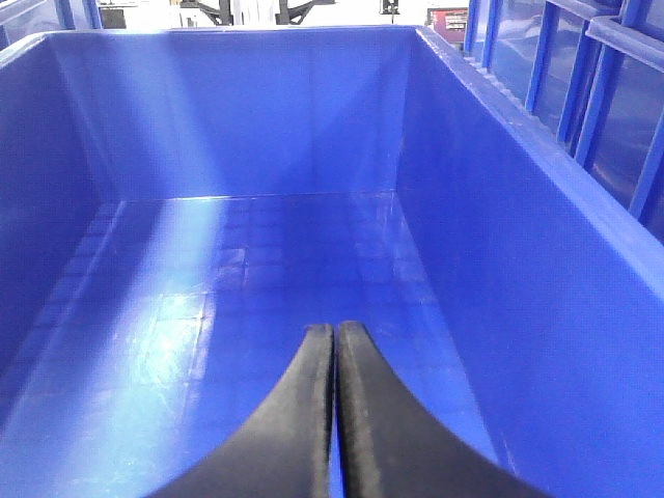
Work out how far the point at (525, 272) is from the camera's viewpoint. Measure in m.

Around 0.25 meters.

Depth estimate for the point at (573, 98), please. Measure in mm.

I'd estimate 587 millimeters.

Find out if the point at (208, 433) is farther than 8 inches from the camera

Yes

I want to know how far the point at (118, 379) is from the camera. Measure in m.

It's roughly 0.34 meters from the lens.

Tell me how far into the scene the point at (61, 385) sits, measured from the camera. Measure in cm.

Roughly 34 centimeters.

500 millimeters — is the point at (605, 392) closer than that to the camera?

Yes

